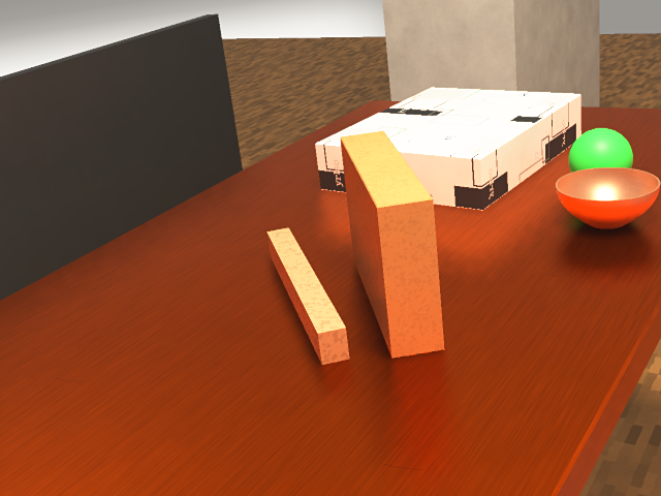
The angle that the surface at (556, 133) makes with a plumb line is 0 degrees.
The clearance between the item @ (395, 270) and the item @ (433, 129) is 11 cm.
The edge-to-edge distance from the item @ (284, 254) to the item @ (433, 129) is 14 cm.
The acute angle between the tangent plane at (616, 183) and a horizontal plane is 61 degrees.
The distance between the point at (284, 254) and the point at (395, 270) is 17 cm.
